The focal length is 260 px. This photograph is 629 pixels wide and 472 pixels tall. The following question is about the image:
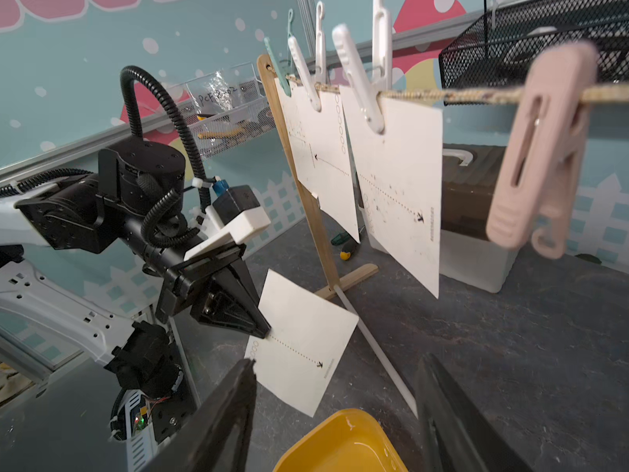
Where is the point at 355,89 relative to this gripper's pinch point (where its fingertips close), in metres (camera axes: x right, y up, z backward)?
(0.017, 0.129, -0.056)

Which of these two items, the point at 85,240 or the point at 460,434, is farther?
the point at 85,240

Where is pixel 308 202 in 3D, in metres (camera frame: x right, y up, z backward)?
(-0.009, 0.057, -0.482)

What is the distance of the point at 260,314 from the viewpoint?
29.6 centimetres

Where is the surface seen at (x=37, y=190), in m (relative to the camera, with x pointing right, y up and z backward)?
(-0.322, 0.050, -0.330)

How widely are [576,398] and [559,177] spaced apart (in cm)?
44.9

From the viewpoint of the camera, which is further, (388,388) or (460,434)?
(388,388)

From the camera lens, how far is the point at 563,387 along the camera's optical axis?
36.4 centimetres

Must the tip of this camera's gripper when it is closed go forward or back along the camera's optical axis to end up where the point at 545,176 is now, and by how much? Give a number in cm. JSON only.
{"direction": "back", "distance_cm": 1.7}

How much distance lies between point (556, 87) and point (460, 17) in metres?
0.585

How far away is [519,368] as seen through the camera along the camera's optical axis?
0.399m

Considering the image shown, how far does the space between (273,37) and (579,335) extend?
0.952 metres

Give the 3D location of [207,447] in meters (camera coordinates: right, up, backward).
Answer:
(-0.027, -0.051, -0.071)

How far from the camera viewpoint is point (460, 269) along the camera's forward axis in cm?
51.8

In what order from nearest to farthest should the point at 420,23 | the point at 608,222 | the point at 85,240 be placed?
1. the point at 85,240
2. the point at 608,222
3. the point at 420,23

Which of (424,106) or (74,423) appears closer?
(424,106)

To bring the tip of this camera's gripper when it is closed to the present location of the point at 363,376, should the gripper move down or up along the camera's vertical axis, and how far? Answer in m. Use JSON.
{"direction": "down", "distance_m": 0.183}

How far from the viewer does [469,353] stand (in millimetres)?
439

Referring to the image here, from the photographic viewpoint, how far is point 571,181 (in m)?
0.088

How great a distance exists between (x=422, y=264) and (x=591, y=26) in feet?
1.430

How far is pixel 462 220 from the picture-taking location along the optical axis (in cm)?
44.7

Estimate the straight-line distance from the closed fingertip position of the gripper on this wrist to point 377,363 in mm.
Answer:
429

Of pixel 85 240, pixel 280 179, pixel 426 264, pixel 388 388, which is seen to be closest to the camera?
pixel 426 264

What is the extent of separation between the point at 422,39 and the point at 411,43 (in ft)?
0.086

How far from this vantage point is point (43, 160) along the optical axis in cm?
57.1

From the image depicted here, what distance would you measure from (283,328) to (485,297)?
0.430 m

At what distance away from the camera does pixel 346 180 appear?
25.7cm
